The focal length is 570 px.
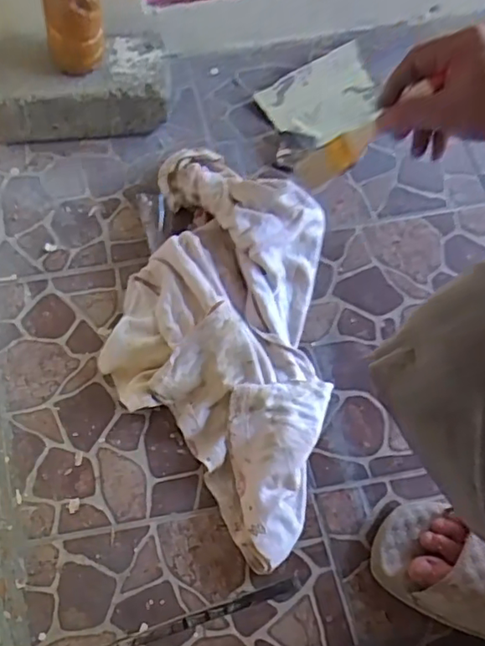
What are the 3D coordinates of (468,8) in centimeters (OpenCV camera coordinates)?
(28.9, -40.6, 96.6)

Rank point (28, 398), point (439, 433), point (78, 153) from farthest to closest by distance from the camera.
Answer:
point (78, 153), point (28, 398), point (439, 433)

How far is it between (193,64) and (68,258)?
33.7cm

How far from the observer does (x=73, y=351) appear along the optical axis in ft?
1.95

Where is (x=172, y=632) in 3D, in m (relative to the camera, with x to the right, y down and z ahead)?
(-0.059, 0.278, 0.465)

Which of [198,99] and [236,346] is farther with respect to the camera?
[198,99]

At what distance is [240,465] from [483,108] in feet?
1.11

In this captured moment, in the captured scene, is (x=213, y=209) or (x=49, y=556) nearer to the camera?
(x=49, y=556)

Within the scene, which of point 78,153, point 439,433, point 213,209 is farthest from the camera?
point 78,153

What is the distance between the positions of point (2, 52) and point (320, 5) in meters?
0.42

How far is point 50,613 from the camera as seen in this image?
452 millimetres

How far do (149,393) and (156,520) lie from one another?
125 millimetres

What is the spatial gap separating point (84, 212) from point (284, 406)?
33.9cm

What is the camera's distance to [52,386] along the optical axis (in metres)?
0.57

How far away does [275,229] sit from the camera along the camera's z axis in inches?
25.84

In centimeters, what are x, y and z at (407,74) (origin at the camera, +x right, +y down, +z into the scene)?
(12.8, -19.7, 57.1)

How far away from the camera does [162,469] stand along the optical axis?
54.8cm

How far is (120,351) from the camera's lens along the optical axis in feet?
1.89

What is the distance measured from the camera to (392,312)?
2.241ft

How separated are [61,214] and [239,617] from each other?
0.50m

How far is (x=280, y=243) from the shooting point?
67.5 centimetres

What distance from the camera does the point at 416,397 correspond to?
0.928 feet
